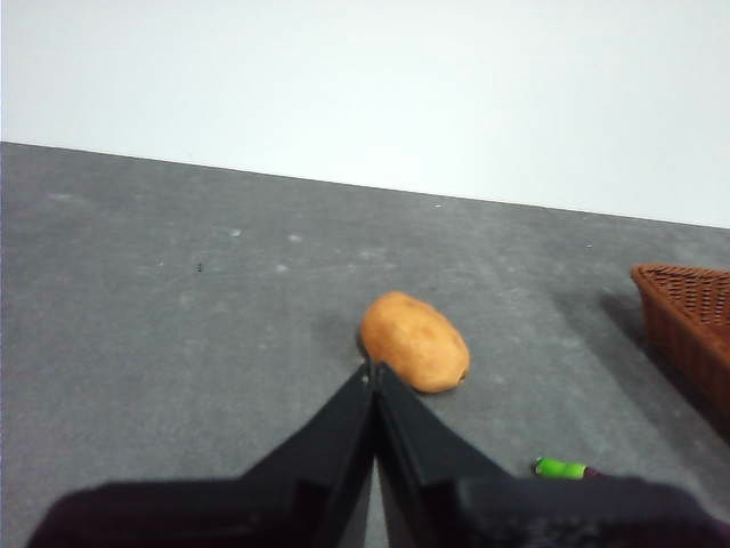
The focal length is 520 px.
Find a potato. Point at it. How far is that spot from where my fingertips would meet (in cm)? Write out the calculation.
Where the fingertips would meet: at (373, 379), depth ≈ 13.3 cm
Potato: at (414, 340), depth ≈ 37.7 cm
Forward = object depth − fingertip depth = 37.7 − 13.3 = 24.4 cm
Right of the fingertips ≈ 3.0 cm
Down from the fingertips ≈ 2.1 cm
Total distance = √(forward² + right² + down²) = √(24.4² + 3.0² + 2.1²) = 24.7 cm
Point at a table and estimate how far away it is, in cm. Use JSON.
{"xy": [170, 284], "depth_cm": 45.8}
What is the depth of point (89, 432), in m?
0.31
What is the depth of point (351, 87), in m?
0.70
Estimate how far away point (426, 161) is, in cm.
77.1
